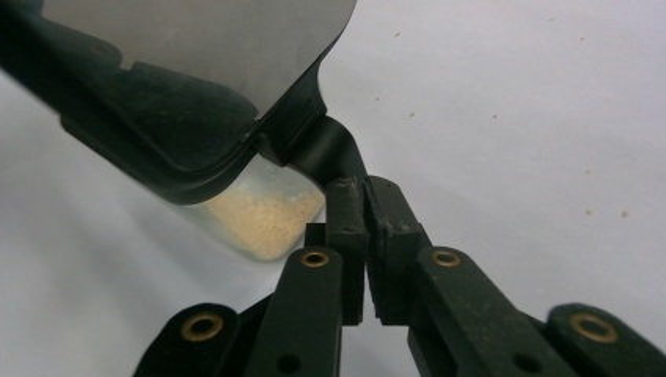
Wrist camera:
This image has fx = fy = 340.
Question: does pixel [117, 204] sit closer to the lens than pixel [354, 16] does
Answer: yes

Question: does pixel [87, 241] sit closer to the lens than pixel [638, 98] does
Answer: no

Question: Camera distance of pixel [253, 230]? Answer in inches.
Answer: 6.8

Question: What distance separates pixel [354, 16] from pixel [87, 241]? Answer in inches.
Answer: 8.7

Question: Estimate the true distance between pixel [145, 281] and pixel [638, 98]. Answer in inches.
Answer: 10.1

